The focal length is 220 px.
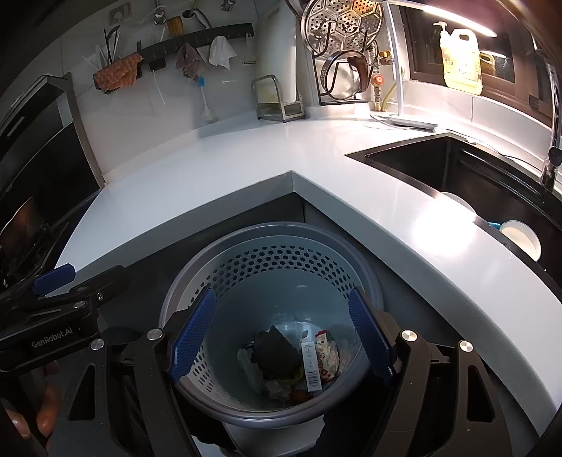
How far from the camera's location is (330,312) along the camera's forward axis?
0.361 metres

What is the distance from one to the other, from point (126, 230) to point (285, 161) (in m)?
0.272

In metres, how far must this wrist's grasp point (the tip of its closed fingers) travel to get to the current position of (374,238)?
0.116

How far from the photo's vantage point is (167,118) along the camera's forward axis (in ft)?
2.010

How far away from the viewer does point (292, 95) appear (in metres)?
0.519

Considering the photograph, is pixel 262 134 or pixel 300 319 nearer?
pixel 300 319

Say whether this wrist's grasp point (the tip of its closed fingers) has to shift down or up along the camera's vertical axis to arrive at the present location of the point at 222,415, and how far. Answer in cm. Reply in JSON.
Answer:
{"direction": "down", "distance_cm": 11.8}

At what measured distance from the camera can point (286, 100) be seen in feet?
1.783

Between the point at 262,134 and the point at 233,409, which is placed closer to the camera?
the point at 233,409

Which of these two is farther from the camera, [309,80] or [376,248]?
[309,80]

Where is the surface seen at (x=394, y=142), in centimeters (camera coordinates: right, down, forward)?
(22.3, -19.3, 35.5)

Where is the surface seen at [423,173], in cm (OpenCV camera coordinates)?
(33.1, -15.6, 41.0)

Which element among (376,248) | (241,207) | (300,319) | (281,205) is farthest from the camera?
(300,319)

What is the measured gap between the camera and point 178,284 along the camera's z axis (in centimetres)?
26.8

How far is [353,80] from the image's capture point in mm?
554

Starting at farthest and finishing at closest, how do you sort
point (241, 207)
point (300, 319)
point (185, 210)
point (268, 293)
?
point (300, 319) > point (268, 293) > point (241, 207) > point (185, 210)

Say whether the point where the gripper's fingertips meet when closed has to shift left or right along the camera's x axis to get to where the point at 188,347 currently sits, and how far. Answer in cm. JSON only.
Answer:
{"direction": "left", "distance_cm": 4.1}

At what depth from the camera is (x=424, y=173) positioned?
411 mm

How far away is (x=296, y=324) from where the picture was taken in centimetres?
44.2

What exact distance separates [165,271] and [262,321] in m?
0.229

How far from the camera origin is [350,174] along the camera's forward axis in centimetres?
26.7

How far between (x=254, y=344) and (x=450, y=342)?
32.3cm

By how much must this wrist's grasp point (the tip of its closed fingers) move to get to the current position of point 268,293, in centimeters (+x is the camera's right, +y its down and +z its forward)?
(-2.7, 6.4, 26.7)

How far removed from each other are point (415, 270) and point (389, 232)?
0.133ft

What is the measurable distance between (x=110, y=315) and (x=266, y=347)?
0.970ft

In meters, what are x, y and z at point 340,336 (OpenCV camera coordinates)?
(0.106, 0.177, 0.360)

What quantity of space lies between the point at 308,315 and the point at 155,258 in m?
0.310
